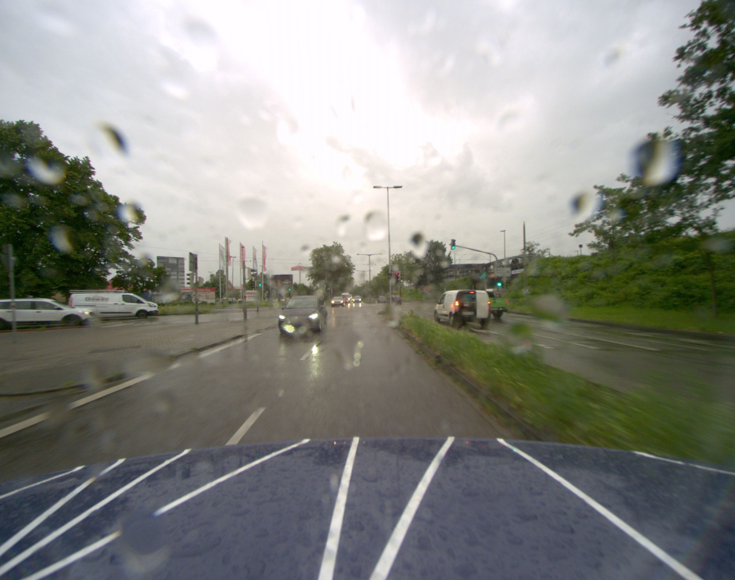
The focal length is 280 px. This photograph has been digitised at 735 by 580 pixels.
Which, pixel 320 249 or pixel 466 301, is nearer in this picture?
pixel 466 301

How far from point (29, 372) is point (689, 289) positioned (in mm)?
31910

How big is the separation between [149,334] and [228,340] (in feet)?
17.0

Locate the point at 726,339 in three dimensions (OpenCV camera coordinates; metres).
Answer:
(12.64, 1.76, 10.45)

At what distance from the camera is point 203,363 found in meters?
7.24

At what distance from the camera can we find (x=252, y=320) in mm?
19137

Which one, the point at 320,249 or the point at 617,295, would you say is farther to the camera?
the point at 320,249

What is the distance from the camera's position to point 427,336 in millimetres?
7826

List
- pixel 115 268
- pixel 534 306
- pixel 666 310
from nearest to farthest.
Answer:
pixel 666 310 → pixel 534 306 → pixel 115 268

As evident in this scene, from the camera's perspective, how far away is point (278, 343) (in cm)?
998

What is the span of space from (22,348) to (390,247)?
2039 cm

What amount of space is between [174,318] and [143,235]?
113 ft

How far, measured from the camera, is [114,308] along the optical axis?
19098 millimetres

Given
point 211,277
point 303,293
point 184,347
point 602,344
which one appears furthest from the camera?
point 211,277

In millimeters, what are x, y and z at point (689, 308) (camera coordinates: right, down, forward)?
(18634, 1109, 17117)

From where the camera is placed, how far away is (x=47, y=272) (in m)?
35.4

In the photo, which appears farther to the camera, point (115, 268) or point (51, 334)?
point (115, 268)

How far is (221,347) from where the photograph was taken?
953 centimetres

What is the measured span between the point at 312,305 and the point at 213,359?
251 inches

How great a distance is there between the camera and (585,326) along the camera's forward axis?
15.8 metres

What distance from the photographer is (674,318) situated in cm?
1584

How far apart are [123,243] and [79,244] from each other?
4923mm

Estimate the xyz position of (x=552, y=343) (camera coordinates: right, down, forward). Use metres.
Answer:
(6.26, 1.84, 9.82)
